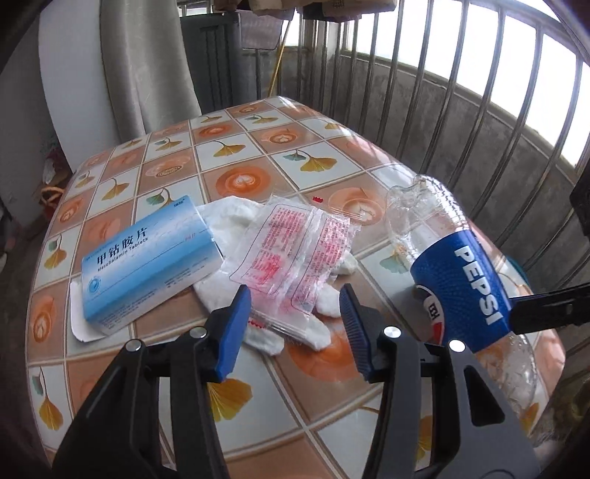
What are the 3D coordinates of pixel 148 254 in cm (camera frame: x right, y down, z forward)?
(-11.2, 1.5, 14.5)

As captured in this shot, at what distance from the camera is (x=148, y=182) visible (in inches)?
10.58

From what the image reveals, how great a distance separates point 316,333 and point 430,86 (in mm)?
1028

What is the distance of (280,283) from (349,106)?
1321 millimetres

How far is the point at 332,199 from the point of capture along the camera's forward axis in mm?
244

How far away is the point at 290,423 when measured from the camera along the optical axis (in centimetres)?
10.5

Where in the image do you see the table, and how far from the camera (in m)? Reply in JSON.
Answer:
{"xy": [258, 147], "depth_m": 0.329}

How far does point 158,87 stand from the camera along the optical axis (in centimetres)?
58.3

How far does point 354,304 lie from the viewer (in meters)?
0.091

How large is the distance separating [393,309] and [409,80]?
103.4cm

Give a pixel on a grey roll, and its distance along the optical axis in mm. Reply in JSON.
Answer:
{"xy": [148, 73], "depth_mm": 520}

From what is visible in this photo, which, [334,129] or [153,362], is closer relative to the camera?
[153,362]

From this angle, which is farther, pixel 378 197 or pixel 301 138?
pixel 301 138

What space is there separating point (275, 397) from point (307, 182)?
0.225 metres

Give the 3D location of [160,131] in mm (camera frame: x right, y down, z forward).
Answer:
(-311, -239, 415)

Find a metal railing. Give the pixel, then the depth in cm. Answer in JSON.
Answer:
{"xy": [451, 85], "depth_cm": 54.6}

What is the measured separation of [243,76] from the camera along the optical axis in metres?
0.764

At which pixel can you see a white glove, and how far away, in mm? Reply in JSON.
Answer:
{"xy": [229, 217], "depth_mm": 210}

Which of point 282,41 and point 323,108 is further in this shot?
point 323,108

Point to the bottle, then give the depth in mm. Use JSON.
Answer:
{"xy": [461, 287], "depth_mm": 108}

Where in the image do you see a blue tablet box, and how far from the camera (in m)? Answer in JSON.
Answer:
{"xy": [148, 257], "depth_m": 0.144}

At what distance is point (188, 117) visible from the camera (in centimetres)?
71.1

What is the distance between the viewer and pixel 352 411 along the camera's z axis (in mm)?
110
